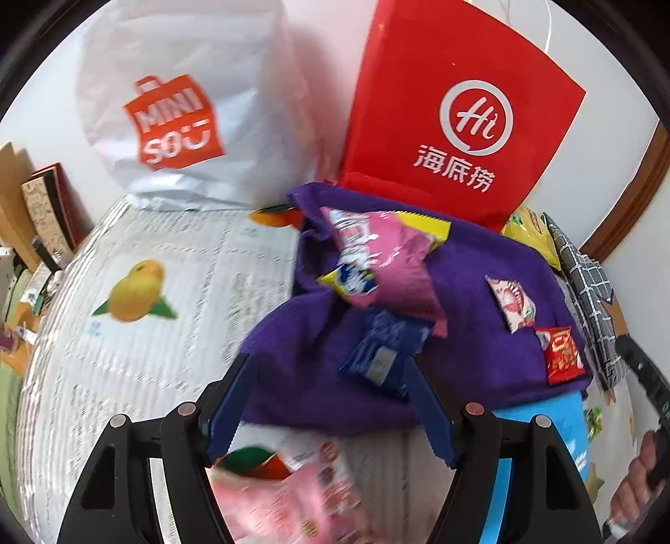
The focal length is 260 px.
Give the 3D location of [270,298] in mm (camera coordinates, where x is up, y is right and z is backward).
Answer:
(-6, -46, -196)

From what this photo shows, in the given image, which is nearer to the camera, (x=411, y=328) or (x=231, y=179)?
(x=411, y=328)

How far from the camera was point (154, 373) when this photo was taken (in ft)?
0.461

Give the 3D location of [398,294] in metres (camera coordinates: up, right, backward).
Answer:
(-0.003, 0.046, -0.170)

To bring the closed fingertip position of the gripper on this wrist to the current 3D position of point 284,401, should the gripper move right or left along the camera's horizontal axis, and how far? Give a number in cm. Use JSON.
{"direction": "left", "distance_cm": 2.3}

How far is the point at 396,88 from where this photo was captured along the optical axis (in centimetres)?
16.9

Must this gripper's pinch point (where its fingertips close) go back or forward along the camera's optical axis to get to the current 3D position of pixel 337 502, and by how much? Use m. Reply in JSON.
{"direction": "back", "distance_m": 0.022}

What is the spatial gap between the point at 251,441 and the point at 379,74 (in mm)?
293

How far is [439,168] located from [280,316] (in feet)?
0.722

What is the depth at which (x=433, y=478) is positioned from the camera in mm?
131

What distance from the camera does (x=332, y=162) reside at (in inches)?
12.37

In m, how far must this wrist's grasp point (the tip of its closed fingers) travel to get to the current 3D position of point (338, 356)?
0.044

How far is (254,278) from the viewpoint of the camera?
0.203 metres

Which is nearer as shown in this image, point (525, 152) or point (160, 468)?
point (160, 468)

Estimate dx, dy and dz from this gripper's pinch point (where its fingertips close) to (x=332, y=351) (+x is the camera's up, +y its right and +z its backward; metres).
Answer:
(-0.007, 0.002, -0.043)

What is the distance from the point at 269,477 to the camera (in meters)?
0.121

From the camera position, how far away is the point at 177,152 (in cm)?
17.3

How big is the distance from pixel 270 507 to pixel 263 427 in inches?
2.09

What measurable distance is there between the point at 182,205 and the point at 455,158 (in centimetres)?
29.2

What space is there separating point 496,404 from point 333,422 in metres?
0.143

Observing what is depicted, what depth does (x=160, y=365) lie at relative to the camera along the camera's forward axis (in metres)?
0.145

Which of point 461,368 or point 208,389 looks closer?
point 208,389

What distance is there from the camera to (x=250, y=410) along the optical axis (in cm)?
12.9

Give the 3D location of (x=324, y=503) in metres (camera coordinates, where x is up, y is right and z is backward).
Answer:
(-0.113, -0.003, -0.102)

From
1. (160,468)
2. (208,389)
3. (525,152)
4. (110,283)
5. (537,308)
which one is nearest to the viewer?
(208,389)

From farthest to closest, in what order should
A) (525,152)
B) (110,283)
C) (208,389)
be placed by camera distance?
(525,152), (110,283), (208,389)

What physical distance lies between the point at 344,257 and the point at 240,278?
0.088m
